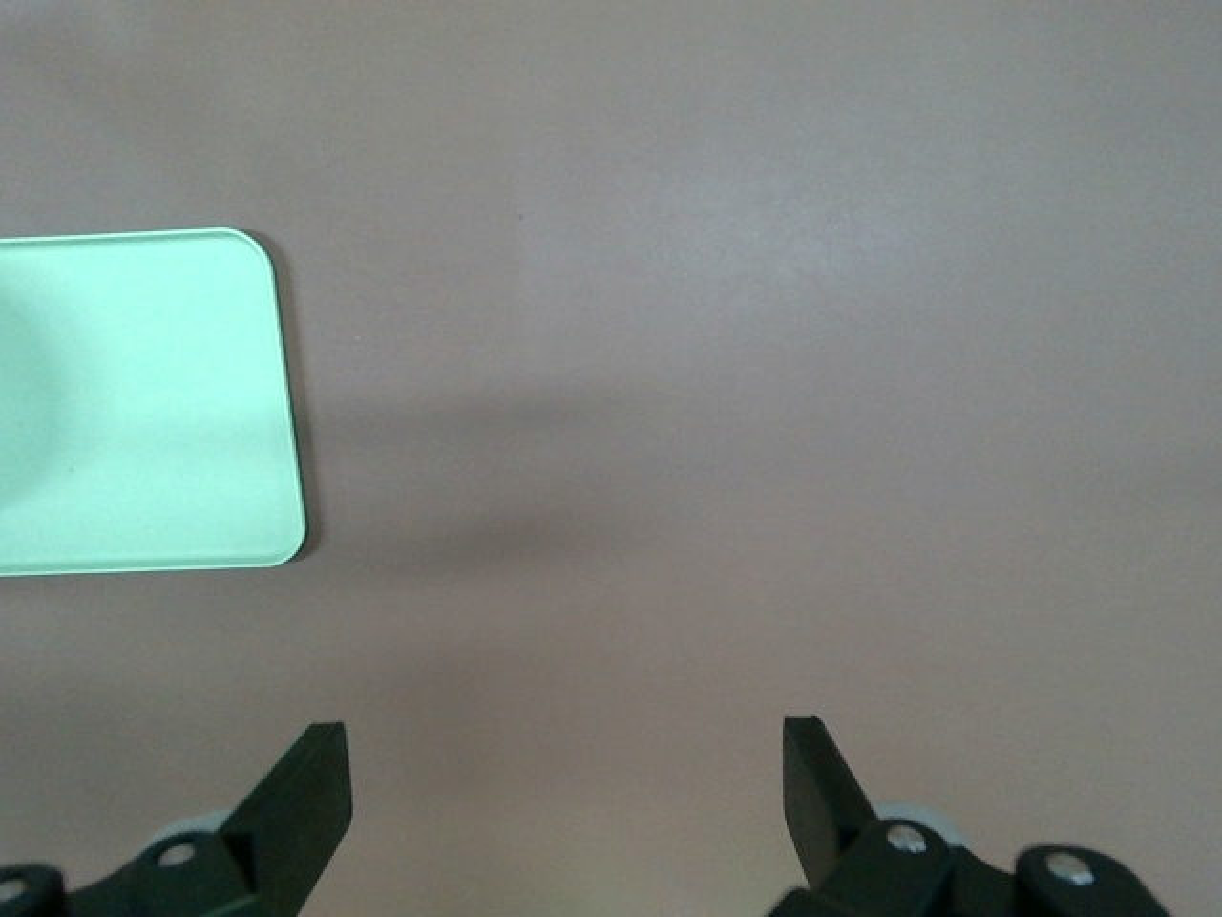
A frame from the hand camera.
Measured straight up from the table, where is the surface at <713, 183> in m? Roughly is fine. 0.00 meters
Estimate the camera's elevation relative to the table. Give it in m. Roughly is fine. 0.57 meters
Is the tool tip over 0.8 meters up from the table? Nope
